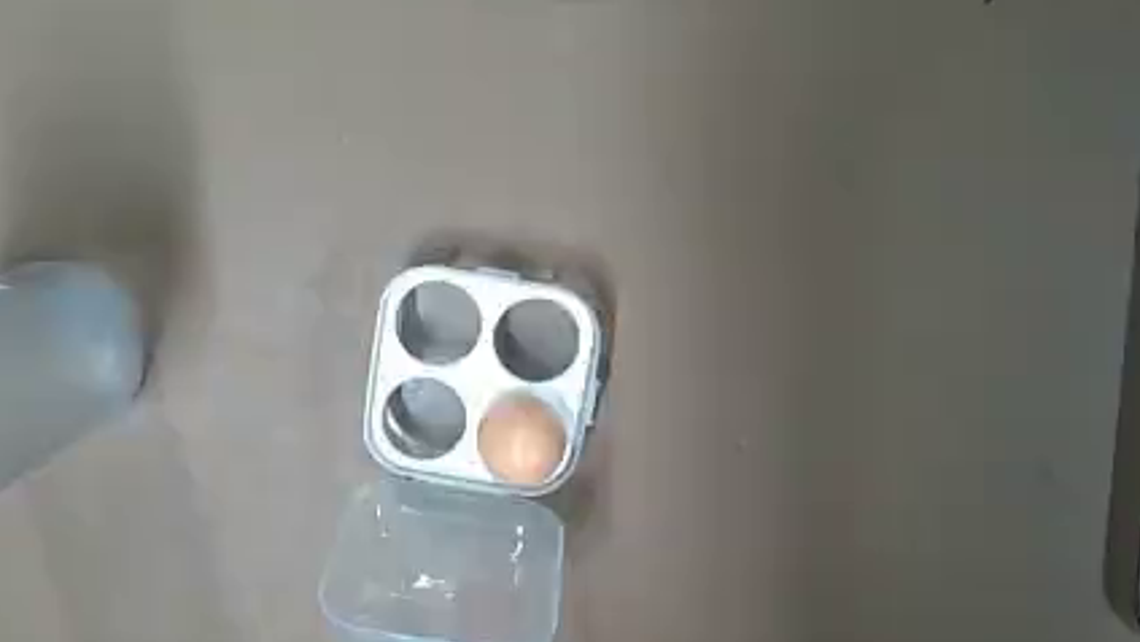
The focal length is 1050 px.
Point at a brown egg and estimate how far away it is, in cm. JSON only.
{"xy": [524, 441], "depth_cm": 48.0}
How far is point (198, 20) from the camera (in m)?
0.49
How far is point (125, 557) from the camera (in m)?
0.57
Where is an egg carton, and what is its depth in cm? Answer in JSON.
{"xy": [470, 338], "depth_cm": 50.7}
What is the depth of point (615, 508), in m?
0.54
